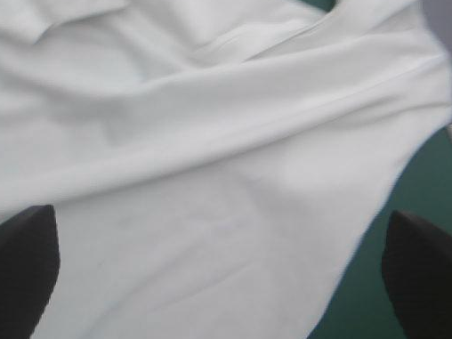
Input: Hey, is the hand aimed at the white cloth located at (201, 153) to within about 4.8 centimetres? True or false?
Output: false
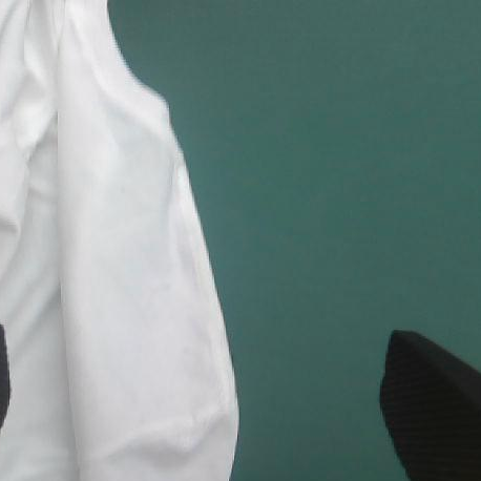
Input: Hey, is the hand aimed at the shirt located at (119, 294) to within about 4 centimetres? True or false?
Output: false
